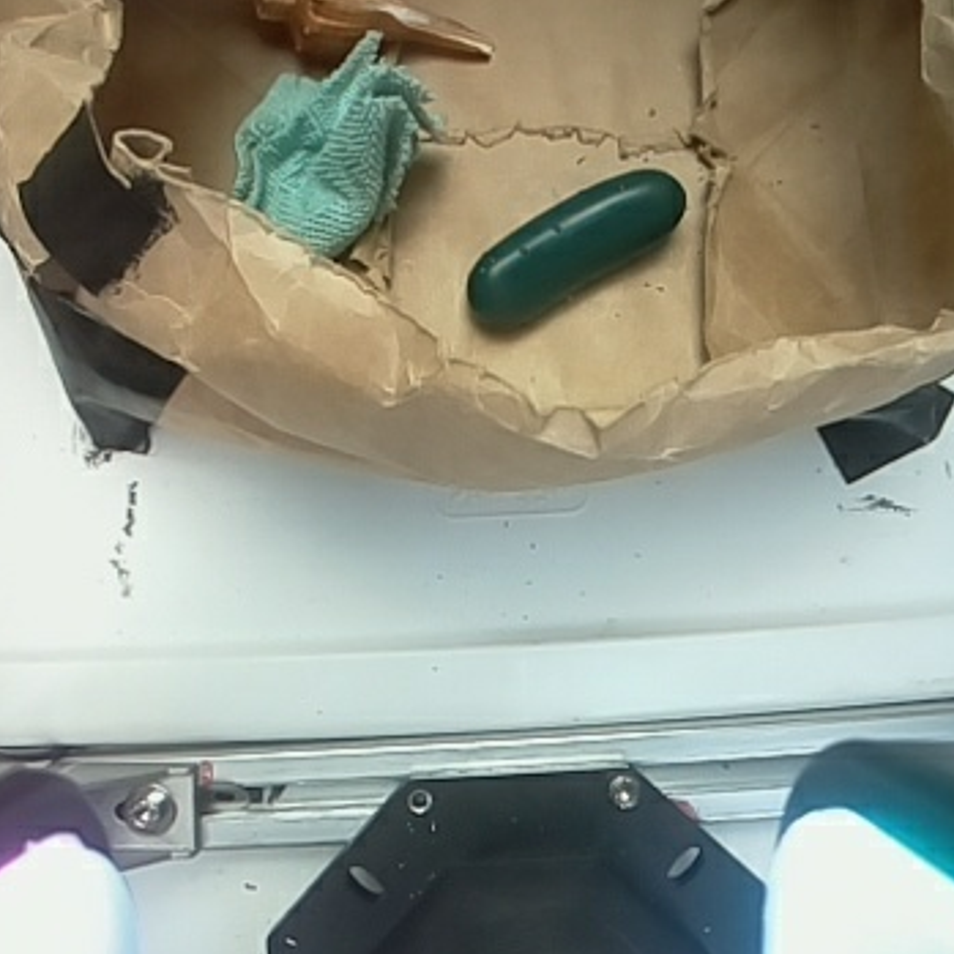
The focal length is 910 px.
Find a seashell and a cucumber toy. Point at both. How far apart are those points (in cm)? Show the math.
Seashell: pixel (332, 6), depth ≈ 26.6 cm
Cucumber toy: pixel (578, 250), depth ≈ 26.9 cm
Offset across the image ≈ 10.4 cm
Depth offset = 26.9 − 26.6 = 0.3 cm
Total distance = √(offset across the image² + depth offset²) = √(10.4² + 0.3²) = 10.4 cm
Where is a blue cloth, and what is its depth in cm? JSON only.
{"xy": [332, 146], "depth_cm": 26.2}
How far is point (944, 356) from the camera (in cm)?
17.5
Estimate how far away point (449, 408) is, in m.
0.17
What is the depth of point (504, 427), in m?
0.17
